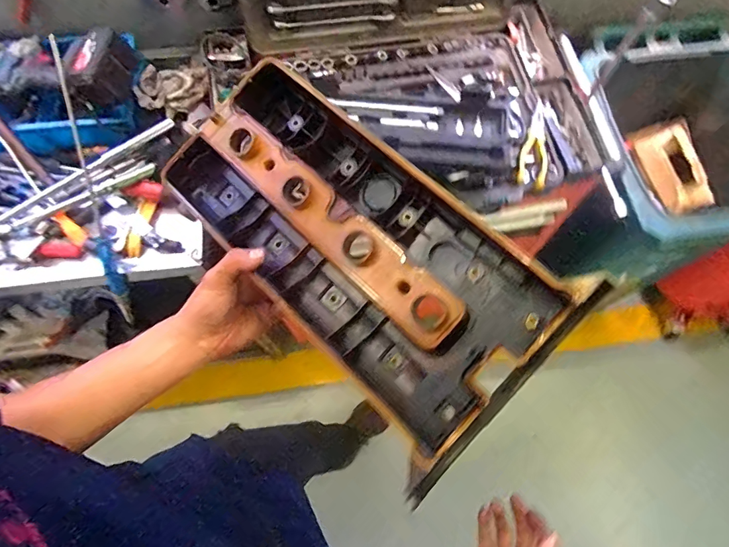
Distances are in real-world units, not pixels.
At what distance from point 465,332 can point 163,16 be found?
841 mm

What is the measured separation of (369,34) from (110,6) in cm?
47.0

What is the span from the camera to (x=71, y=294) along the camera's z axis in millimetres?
1139

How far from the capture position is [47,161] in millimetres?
848

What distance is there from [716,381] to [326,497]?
1.522m

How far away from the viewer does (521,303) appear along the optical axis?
41.6cm

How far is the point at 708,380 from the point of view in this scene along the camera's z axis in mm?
1658

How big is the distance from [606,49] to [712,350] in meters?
1.373

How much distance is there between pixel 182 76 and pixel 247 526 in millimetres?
791

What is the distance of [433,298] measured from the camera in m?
0.410

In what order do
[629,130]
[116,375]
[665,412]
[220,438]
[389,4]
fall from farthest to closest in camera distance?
[665,412]
[629,130]
[389,4]
[220,438]
[116,375]

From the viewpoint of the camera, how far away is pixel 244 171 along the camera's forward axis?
507mm

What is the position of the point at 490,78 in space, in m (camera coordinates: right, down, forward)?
(0.242, -0.371, 0.836)

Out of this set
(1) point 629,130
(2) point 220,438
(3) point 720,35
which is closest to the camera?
(2) point 220,438

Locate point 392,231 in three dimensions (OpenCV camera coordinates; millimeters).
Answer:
(31, -45, 478)

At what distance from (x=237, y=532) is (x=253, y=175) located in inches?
19.51

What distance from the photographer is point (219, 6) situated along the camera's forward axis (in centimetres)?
86.9

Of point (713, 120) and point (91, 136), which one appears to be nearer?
point (91, 136)

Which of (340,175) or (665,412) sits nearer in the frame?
(340,175)

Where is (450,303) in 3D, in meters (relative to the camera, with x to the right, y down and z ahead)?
(0.079, 0.027, 0.403)

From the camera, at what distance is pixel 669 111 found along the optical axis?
112.0 centimetres

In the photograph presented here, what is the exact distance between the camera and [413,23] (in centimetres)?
84.9
